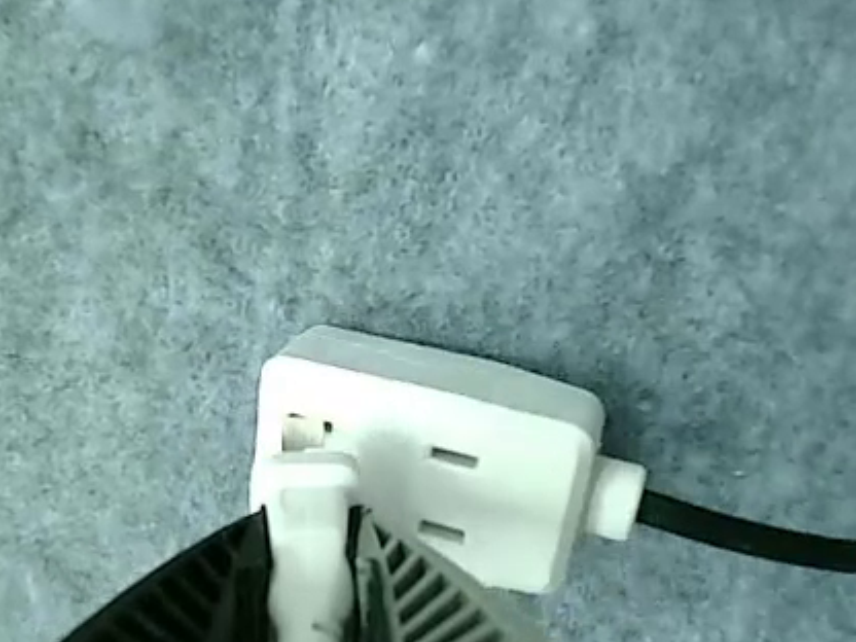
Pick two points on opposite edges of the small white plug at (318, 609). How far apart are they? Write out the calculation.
Physical span ~ 1.1 cm
Edge pixels: (271, 608), (353, 610)
Span in pixels = sqrt((353 - 271)**2 + (610 - 608)**2) = 82 px
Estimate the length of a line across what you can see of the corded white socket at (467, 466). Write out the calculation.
Physical span ~ 6.1 cm
Edge pixels: (259, 404), (633, 516)
Span in pixels = sqrt((633 - 259)**2 + (516 - 404)**2) = 390 px
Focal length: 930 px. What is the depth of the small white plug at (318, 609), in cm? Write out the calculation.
Depth = focal length * physical span / span in pixels = 930 * 1.1 / 82 = 12.5 cm
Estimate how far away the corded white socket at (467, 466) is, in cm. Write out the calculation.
Depth = focal length * physical span / span in pixels = 930 * 6.1 / 390 = 14.5 cm
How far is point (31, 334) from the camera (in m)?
0.170
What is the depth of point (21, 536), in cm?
18.5
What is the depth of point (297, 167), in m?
0.153
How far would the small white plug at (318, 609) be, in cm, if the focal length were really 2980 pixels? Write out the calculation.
Depth = focal length * physical span / span in pixels = 2980 * 1.1 / 82 = 40.0 cm
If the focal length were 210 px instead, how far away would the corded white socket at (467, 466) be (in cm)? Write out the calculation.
Depth = focal length * physical span / span in pixels = 210 * 6.1 / 390 = 3.3 cm
